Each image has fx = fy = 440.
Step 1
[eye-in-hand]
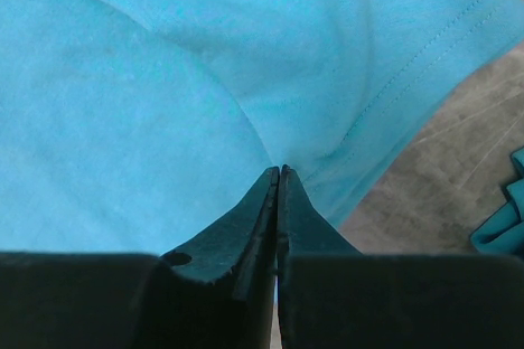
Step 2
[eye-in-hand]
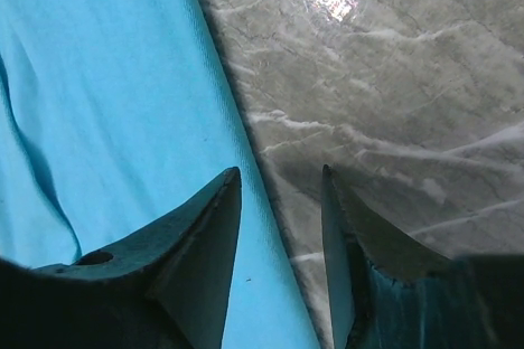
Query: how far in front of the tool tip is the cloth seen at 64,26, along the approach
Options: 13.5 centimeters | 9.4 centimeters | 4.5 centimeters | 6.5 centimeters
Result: 6.5 centimeters
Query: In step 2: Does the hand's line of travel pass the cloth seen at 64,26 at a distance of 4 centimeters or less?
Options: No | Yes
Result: No
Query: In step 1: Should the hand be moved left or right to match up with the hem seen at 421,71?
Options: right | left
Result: right
